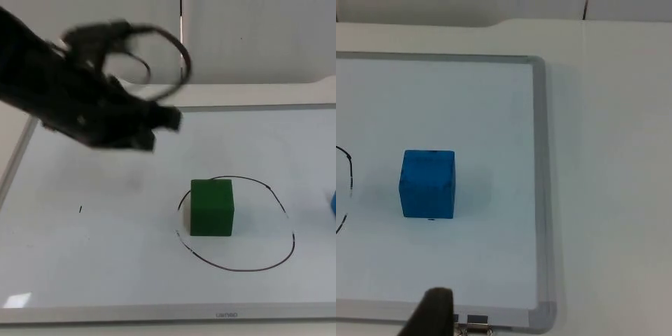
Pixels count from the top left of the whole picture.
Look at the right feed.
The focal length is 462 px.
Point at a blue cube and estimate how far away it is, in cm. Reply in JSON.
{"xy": [427, 183], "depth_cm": 42.6}
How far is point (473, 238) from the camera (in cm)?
45.0
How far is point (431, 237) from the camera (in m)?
0.45
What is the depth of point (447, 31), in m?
0.70
